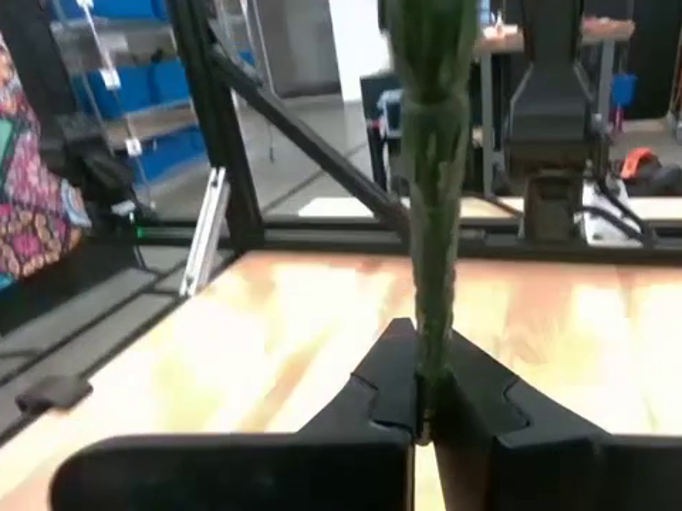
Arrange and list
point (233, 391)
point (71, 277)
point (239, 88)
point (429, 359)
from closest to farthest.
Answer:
point (429, 359), point (233, 391), point (239, 88), point (71, 277)

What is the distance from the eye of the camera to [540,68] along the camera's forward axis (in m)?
0.381

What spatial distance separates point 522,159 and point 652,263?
161mm

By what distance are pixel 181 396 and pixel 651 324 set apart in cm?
36.8

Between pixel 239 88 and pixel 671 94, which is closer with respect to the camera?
pixel 239 88

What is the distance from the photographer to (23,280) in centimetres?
216.2

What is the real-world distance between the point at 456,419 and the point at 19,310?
2541 mm

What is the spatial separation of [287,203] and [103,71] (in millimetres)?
1465

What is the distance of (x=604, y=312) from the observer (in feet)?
1.176

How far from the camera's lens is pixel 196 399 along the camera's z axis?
35.3cm

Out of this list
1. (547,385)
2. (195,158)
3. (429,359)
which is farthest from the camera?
(195,158)

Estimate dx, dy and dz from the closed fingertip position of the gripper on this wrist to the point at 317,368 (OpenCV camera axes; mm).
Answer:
(-38, 70, 254)

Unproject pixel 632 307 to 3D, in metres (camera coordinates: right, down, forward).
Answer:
(0.243, 0.043, 0.359)

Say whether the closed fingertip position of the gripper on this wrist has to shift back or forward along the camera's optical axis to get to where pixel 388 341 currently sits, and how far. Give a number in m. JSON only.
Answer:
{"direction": "back", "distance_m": 0.019}

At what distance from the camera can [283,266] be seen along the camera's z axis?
54.2 centimetres

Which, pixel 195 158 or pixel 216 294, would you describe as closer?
pixel 216 294

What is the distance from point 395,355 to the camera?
0.082m

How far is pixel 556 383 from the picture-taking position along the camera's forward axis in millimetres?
300

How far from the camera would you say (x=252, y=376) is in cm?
36.6

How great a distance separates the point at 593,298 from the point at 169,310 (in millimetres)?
411

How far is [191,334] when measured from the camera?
43.9 cm

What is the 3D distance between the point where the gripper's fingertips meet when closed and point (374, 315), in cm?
31.0

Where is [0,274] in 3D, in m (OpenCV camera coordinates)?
(-1.447, 0.082, 2.068)

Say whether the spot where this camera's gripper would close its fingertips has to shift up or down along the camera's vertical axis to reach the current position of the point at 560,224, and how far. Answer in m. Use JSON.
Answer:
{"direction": "up", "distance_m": 0.049}

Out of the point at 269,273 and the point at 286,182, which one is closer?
the point at 269,273

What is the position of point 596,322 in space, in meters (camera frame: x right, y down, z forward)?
(0.205, 0.054, 0.349)

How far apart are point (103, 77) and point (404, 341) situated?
11.942 feet
